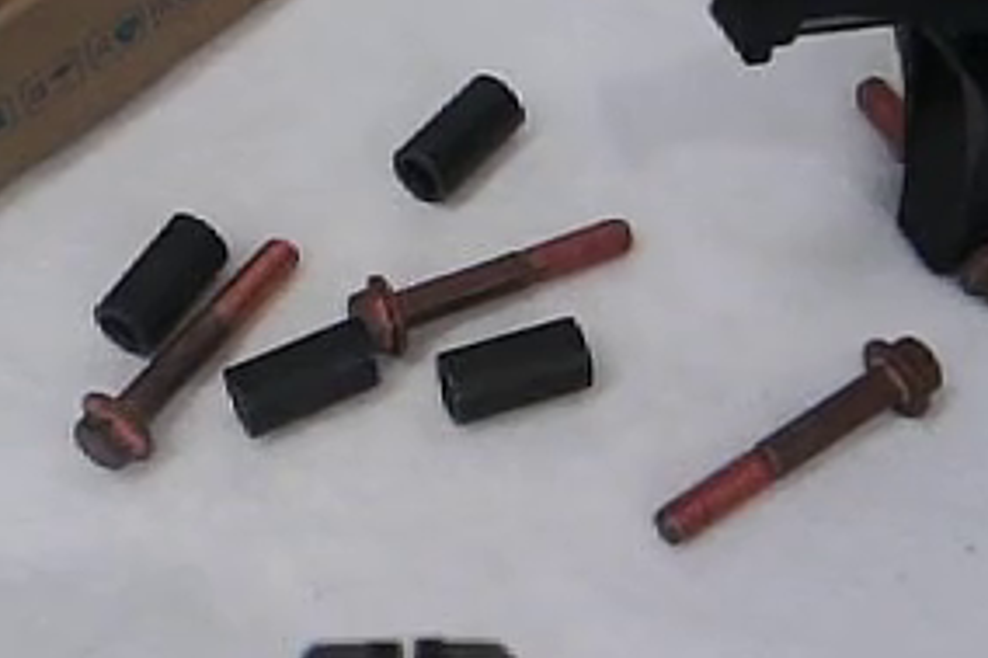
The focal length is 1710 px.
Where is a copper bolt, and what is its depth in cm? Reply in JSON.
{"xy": [391, 315], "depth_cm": 40.4}
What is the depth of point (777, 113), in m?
0.45
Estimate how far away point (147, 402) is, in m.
0.40
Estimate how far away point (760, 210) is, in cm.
42.9
